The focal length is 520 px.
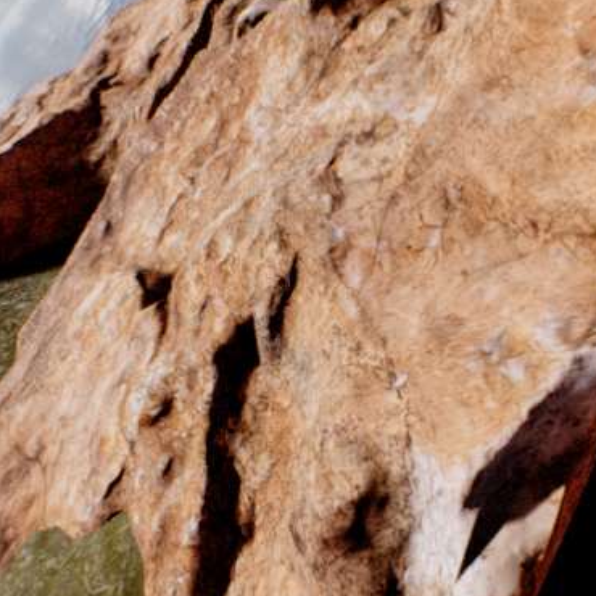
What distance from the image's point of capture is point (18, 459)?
2659cm

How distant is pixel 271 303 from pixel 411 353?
7.13 m

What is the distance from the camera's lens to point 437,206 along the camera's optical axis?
59.3 ft

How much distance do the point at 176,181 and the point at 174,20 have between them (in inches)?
1118

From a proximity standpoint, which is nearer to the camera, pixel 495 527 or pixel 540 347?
pixel 495 527

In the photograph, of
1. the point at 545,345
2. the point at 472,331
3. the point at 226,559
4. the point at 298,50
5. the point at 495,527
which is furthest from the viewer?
the point at 298,50

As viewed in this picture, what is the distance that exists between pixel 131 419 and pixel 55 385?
853 cm

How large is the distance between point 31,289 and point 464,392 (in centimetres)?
3813

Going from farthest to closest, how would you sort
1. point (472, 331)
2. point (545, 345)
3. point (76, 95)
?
point (76, 95), point (472, 331), point (545, 345)

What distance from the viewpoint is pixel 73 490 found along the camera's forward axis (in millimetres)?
22710

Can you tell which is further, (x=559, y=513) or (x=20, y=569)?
(x=20, y=569)

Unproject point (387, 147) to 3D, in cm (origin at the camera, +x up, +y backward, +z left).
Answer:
(564, -2070, -357)

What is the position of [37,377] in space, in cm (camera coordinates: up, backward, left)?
(-459, -2954, 1395)

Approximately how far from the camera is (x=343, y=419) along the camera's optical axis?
13.6 m

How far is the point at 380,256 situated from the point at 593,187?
6.79 metres

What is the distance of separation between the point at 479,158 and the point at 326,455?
37.0ft

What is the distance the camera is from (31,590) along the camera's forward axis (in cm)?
2047

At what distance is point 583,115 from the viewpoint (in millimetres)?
15813

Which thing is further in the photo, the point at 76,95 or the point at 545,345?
the point at 76,95

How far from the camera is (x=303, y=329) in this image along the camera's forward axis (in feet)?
59.7

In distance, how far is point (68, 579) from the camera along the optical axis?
65.4 feet

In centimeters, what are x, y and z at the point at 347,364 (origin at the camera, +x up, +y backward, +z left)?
(-197, -1460, -146)

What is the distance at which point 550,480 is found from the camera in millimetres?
10851
